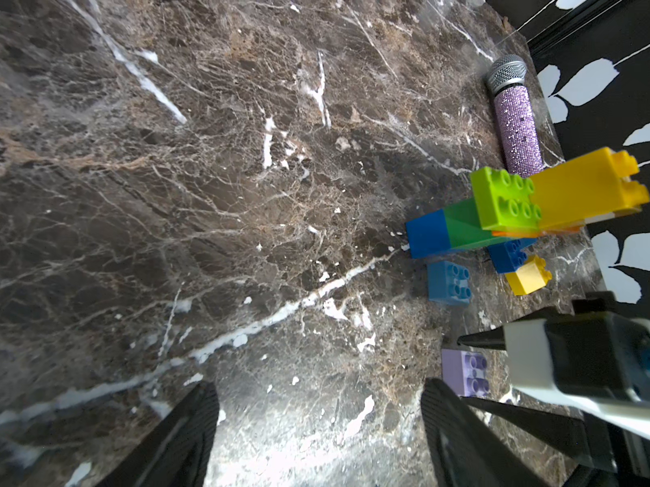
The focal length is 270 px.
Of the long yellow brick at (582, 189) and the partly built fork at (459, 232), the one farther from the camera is the partly built fork.
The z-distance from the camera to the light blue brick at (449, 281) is 23.7 centimeters.
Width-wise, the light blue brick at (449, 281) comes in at 3.7 centimeters.
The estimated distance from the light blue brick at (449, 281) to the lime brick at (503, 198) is 10.4 centimeters.
